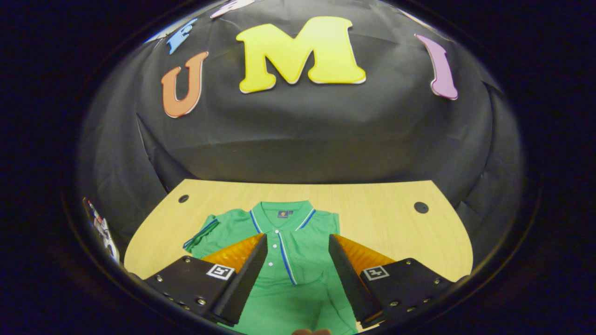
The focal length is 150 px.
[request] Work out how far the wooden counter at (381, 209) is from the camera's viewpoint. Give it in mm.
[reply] Roughly 360 mm.
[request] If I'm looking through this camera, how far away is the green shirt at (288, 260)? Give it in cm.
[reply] Roughly 25.7 cm.
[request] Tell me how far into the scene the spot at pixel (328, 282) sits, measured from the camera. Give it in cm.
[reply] Roughly 20.4 cm.
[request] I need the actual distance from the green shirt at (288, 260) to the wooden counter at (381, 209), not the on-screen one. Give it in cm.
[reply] Roughly 28.8 cm.
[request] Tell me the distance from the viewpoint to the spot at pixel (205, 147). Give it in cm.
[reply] Roughly 47.8 cm.
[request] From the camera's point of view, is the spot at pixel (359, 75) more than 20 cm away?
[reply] Yes.
